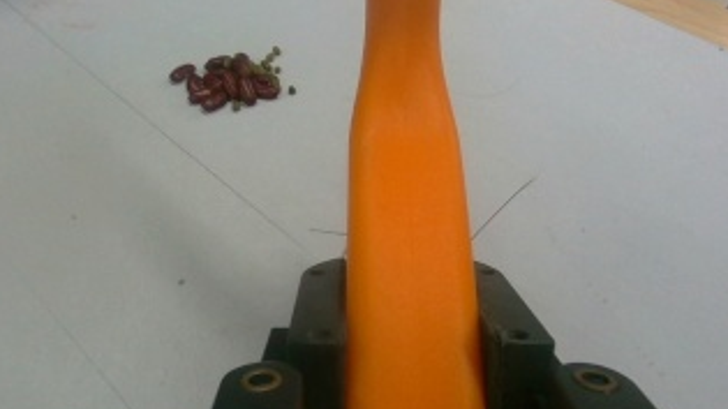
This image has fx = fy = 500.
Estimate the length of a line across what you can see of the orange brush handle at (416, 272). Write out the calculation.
Physical size: about 2.2 cm
Opposite edges: (350, 275), (473, 271)
Size in the image = sqrt((473 - 350)^2 + (275 - 271)^2) = 123 px
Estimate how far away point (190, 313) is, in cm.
20.1
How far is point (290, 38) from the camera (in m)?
0.30
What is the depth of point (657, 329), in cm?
20.5
